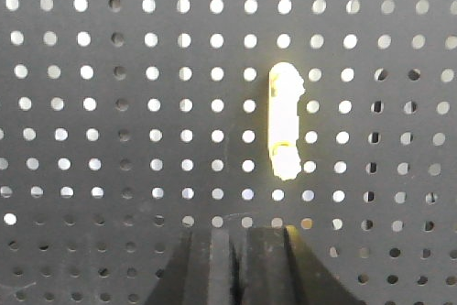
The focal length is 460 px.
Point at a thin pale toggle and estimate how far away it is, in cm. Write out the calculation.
Location: (284, 123)
Opposite edges: (283, 180), (287, 62)
Apparent size = sqrt((287 - 283)**2 + (180 - 62)**2) = 118 px
Physical size ~ 5.7 cm
Depth = focal length * physical size / apparent size = 460 * 5.7 / 118 = 22.2 cm
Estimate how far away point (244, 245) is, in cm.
10.4
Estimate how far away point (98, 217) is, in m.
0.250
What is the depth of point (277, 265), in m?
0.095
